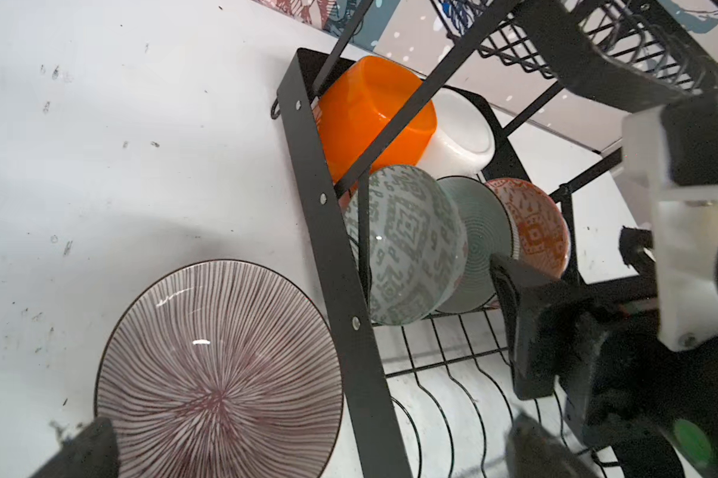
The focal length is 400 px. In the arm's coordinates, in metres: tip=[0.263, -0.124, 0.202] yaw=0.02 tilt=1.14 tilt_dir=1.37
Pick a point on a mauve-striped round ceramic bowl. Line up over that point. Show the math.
Mauve-striped round ceramic bowl: at (218, 398)
Spot straight below the gripper: (183, 477)
Error right in the picture ≈ 0.016 m
Error up in the picture ≈ 0.036 m
Picture right, in the arm's axes = (cos(yaw), sin(yaw)) = (cos(0.02), sin(0.02)) = (1.000, 0.020)
Picture up, in the arm's axes = (-sin(yaw), cos(yaw)) = (-0.020, 1.000)
Move = error right * picture right + error up * picture up = 0.016 * (1.000, 0.020) + 0.036 * (-0.020, 1.000) = (0.015, 0.036) m
Goal = tip + move = (0.263, -0.124) + (0.015, 0.036) = (0.278, -0.088) m
Length of the move = sqrt(0.015^2 + 0.036^2) = 0.039 m
Lined up already (within 0.02 m)? 0.039 >= 0.02, so no
